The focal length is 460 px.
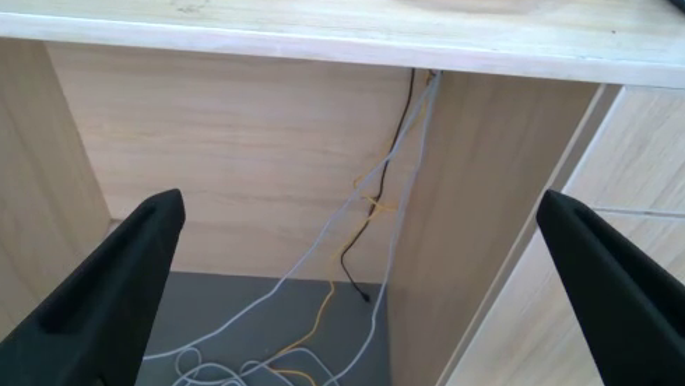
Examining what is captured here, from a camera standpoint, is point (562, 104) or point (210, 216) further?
point (210, 216)

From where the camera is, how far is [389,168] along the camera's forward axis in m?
1.075

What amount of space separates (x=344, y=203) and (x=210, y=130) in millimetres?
358

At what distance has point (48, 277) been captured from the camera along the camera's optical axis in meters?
0.933

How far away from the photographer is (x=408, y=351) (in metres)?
1.008

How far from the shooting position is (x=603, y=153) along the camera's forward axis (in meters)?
0.409

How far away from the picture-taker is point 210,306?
4.247ft

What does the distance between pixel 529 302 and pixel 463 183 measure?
0.708 ft

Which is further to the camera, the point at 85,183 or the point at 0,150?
the point at 85,183

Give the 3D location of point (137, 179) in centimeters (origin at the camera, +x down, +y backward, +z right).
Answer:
(-3.2, -113.5, -49.2)

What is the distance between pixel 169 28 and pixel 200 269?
1.134 metres

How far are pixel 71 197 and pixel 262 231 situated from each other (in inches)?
17.69

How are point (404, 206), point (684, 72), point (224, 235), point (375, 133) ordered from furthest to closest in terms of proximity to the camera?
point (224, 235) > point (404, 206) > point (375, 133) > point (684, 72)

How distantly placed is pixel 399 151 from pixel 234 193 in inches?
16.36

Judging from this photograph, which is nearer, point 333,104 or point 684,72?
point 684,72

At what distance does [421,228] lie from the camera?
96.5cm

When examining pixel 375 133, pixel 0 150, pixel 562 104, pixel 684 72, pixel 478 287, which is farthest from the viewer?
pixel 375 133

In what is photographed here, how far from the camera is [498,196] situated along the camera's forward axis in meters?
0.584

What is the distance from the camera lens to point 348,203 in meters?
1.158

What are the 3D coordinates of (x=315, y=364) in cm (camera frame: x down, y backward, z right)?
(44.2, -119.5, -6.8)

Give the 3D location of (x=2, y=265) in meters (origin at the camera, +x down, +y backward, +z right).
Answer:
(0.124, -0.797, -0.586)

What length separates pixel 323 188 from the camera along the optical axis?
1131 millimetres

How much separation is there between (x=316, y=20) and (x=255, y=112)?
653 mm
